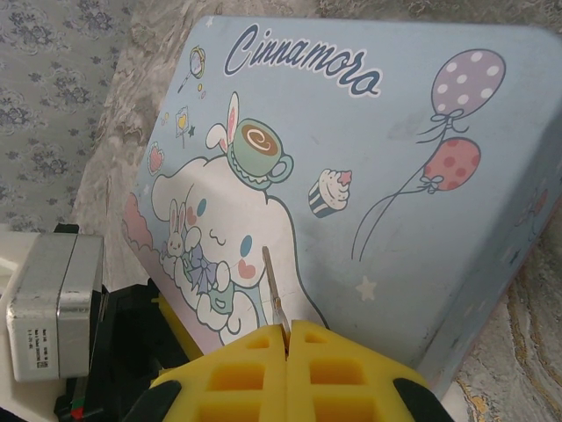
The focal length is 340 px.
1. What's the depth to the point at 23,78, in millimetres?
473
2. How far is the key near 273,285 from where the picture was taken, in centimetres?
10.9
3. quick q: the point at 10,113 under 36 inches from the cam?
yes
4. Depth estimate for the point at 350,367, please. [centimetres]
7.1
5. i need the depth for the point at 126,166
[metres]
0.398
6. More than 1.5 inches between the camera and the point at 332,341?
yes
